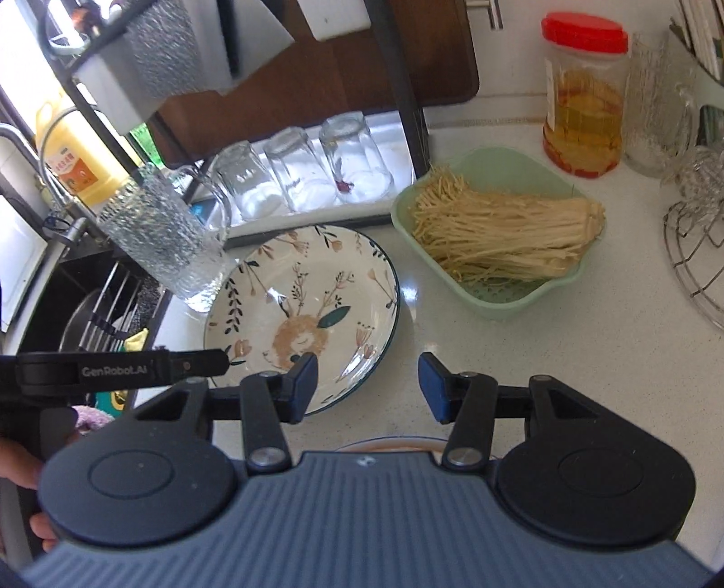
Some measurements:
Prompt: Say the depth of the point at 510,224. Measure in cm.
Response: 20.8

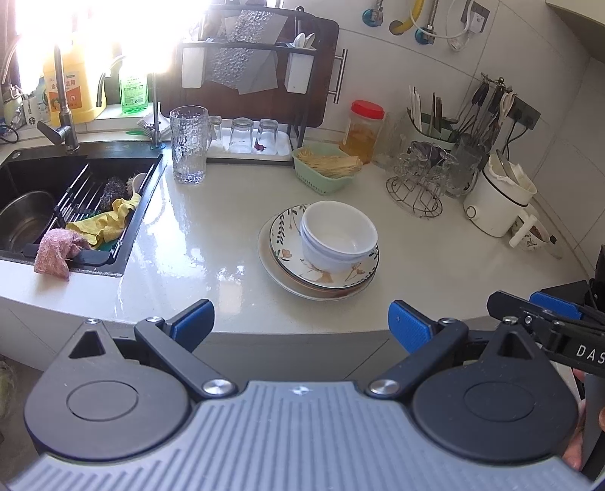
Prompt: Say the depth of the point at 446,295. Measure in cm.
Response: 49.6

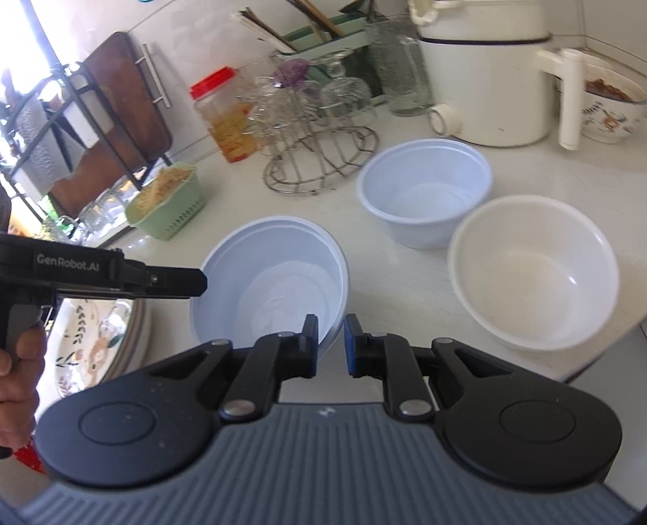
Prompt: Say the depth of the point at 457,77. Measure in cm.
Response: 26.1

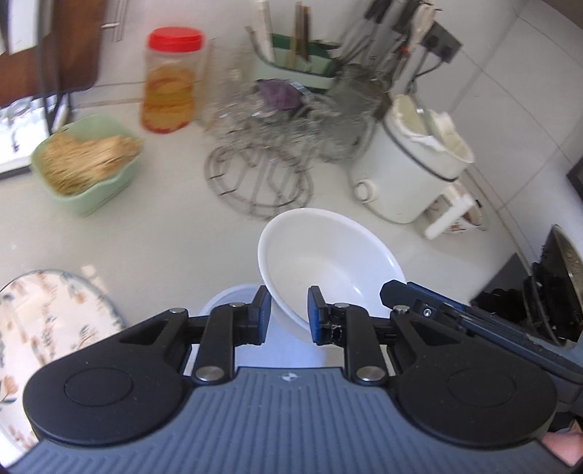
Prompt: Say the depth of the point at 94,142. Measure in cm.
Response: 24.1

